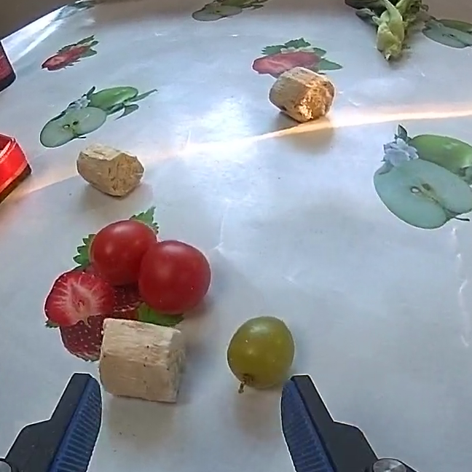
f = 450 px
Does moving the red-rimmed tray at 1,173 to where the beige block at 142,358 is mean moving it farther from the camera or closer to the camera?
closer
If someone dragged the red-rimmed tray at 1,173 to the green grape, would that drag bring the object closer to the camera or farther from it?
closer
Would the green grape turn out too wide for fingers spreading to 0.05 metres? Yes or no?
no
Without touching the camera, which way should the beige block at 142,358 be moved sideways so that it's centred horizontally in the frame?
right
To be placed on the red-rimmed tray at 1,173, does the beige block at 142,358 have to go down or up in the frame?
up
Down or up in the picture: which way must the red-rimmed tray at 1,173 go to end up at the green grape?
down
